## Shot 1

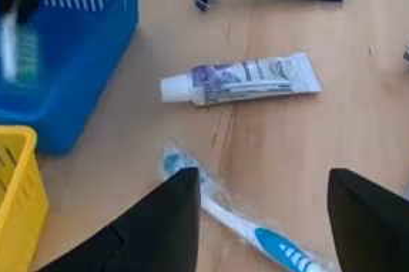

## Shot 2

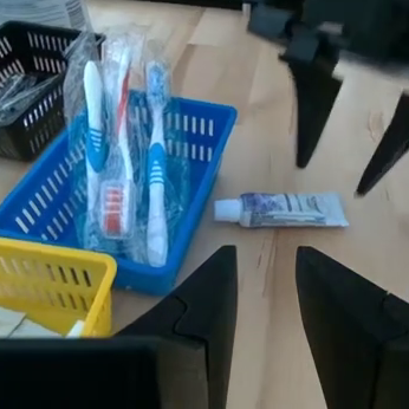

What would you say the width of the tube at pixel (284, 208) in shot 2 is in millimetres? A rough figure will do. Something like 25 millimetres.
